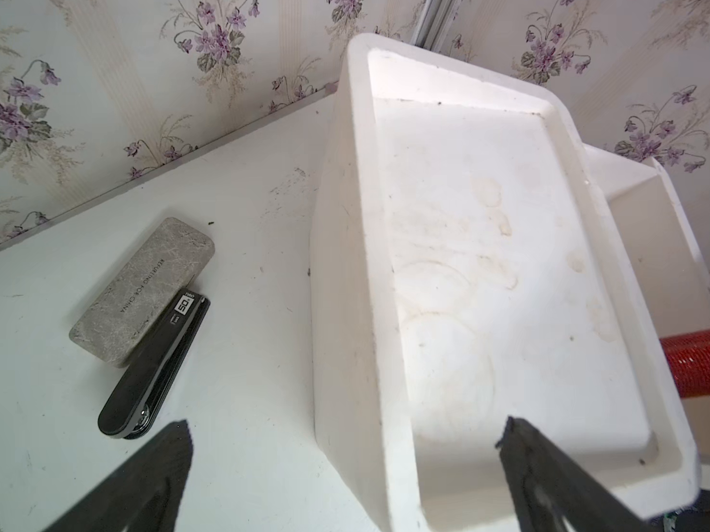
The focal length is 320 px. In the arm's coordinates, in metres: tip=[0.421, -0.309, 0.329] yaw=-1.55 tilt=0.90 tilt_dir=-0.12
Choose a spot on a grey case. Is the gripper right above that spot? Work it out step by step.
Grey case: at (141, 289)
Where the gripper would land: (302, 417)
Gap right in the image ≈ -0.186 m
Gap up in the image ≈ 0.125 m
Image right, in the arm's axes = (cos(yaw), sin(yaw)) = (cos(-1.55), sin(-1.55)) = (0.021, -1.000)
Image up, in the arm's axes = (-sin(yaw), cos(yaw)) = (1.000, 0.021)
Move = gap right × image right + gap up × image up = -0.186 × (0.021, -1.000) + 0.125 × (1.000, 0.021) = (0.121, 0.189) m
Goal = tip + move = (0.421, -0.309) + (0.121, 0.189) = (0.542, -0.120) m
Distance to move = √(0.121² + 0.189²) = 0.224 m
Lined up (within 0.02 m)? 0.224 ≥ 0.02, so no
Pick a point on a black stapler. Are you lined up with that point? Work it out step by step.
Black stapler: at (154, 370)
Where the gripper would land: (302, 417)
Gap right in the image ≈ -0.151 m
Gap up in the image ≈ 0.042 m
Image right, in the arm's axes = (cos(yaw), sin(yaw)) = (cos(-1.55), sin(-1.55)) = (0.021, -1.000)
Image up, in the arm's axes = (-sin(yaw), cos(yaw)) = (1.000, 0.021)
Move = gap right × image right + gap up × image up = -0.151 × (0.021, -1.000) + 0.042 × (1.000, 0.021) = (0.039, 0.152) m
Goal = tip + move = (0.421, -0.309) + (0.039, 0.152) = (0.460, -0.157) m
Distance to move = √(0.039² + 0.152²) = 0.157 m
Lined up (within 0.02 m)? 0.157 ≥ 0.02, so no
